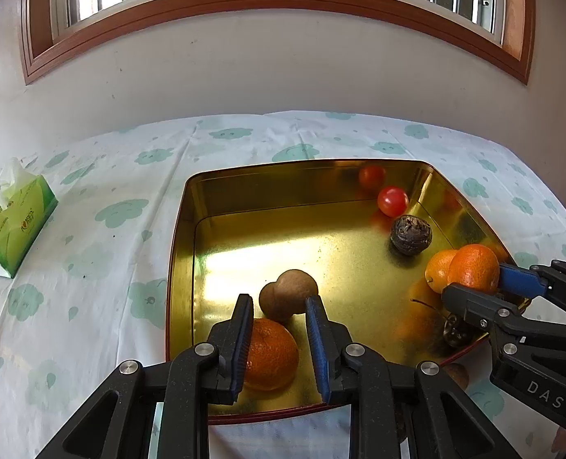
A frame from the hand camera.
### Camera distance of the point at x=375, y=121, in mm?
425 mm

### Camera distance of the point at x=160, y=261, in mm?
190 mm

### Camera distance of the point at x=322, y=286, in mm?
179 mm

### Camera distance of the point at x=364, y=112, in mm?
550 mm

### Camera distance of the point at x=491, y=204, in mm?
267 mm

